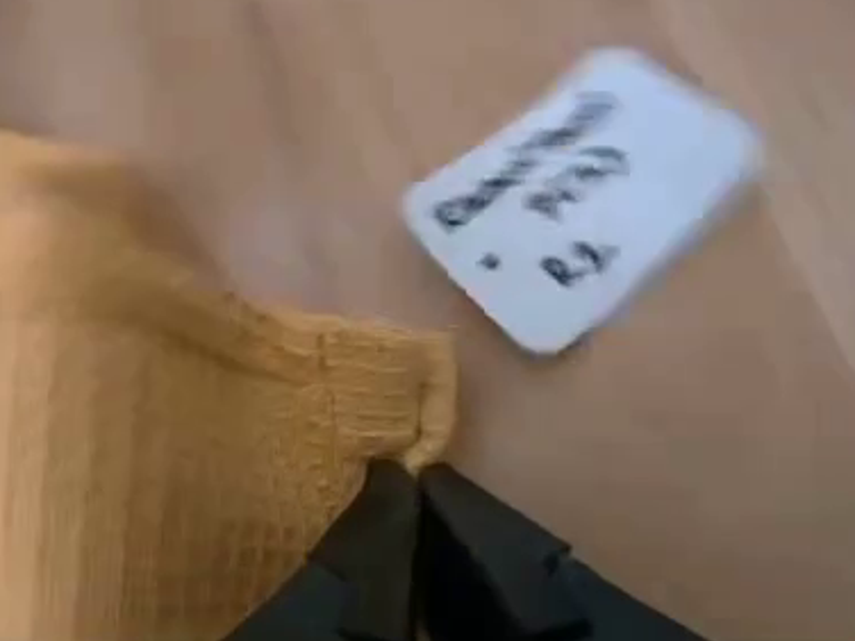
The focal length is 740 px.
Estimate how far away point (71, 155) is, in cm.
14.4
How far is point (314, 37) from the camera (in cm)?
14.9
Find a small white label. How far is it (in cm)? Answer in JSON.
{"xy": [562, 212], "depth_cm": 12.5}
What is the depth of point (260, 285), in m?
0.14
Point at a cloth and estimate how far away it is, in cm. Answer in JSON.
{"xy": [128, 410], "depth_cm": 11.2}
